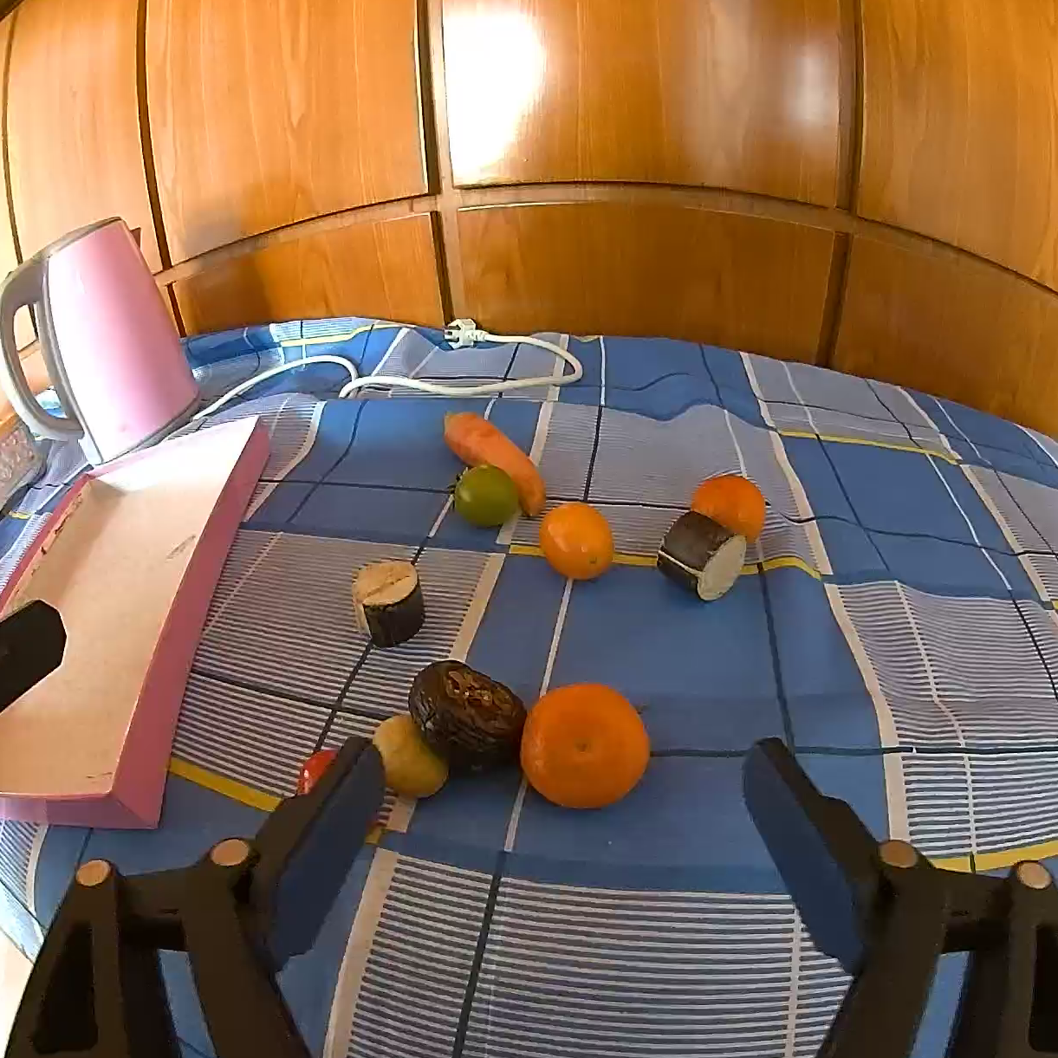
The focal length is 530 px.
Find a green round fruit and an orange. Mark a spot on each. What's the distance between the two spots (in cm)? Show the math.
Green round fruit: pixel (484, 495), depth ≈ 26.9 cm
Orange: pixel (585, 745), depth ≈ 15.4 cm
Offset in the image plane ≈ 10.7 cm
Depth offset = 26.9 - 15.4 = 11.5 cm
Distance = √(offset in the image plane² + depth offset²) = √(10.7² + 11.5²) = 15.7 cm
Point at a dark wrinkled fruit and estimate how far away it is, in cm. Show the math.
Position in the image: (470, 717)
Opposite edges: (411, 690), (519, 749)
Span in pixels = √((519 - 411)² + (749 - 690)²) = 123 px
Physical span ≈ 3.9 cm
Depth = focal length × physical span / span in pixels = 530 × 3.9 / 123 = 16.8 cm
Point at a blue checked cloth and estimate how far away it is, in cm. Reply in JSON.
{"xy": [956, 632], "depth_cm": 21.7}
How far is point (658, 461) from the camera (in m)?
0.325
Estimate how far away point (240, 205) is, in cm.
39.3
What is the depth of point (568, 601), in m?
0.240
